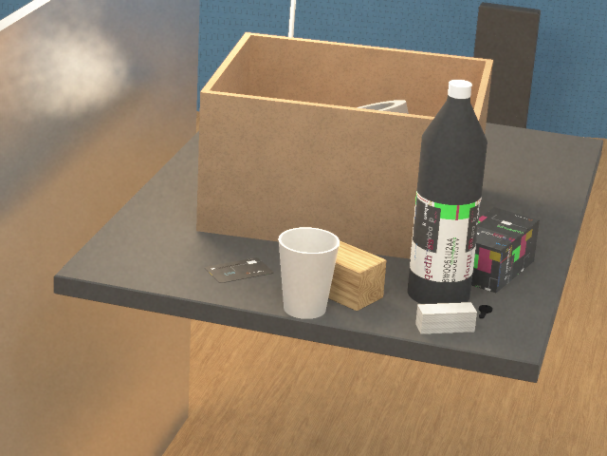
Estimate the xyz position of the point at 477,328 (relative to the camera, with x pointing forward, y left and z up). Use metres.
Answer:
(2.049, -0.234, -0.135)

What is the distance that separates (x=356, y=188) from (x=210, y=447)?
108.3cm

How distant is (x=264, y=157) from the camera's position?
221.1 centimetres

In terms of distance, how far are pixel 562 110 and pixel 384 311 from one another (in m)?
2.901

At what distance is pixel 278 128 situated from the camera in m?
2.189

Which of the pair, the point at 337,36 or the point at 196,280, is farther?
the point at 337,36

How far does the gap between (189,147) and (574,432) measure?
1.174 metres

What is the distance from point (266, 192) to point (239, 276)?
0.153 meters

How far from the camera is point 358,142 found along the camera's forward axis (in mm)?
2175

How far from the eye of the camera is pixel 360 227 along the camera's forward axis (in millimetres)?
2228

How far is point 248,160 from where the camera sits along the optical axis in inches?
87.31

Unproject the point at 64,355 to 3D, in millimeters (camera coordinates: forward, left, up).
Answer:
(2471, 387, -207)

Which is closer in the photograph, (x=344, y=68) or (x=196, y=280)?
(x=196, y=280)

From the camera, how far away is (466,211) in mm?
2041

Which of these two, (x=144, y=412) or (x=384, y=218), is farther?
(x=144, y=412)

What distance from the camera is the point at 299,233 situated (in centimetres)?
206.3

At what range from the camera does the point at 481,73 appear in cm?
240.1
